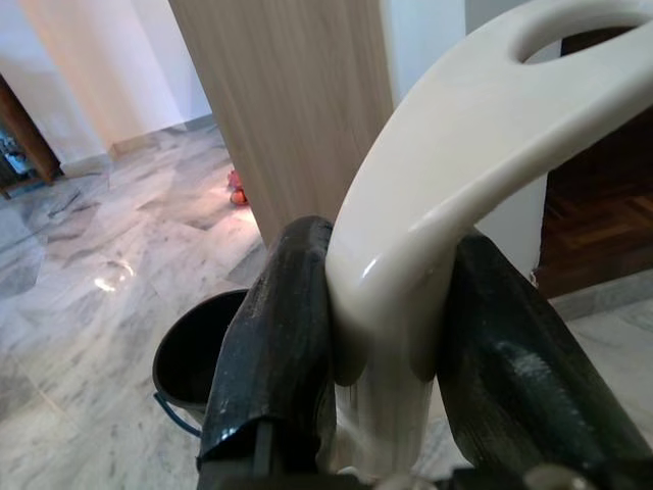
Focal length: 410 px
- more distant: point x=239, y=165 or point x=274, y=428: Point x=239, y=165
- more distant: point x=288, y=39 or point x=313, y=149: Point x=313, y=149
- sensor-to-point x=108, y=456 distance: 99 centimetres
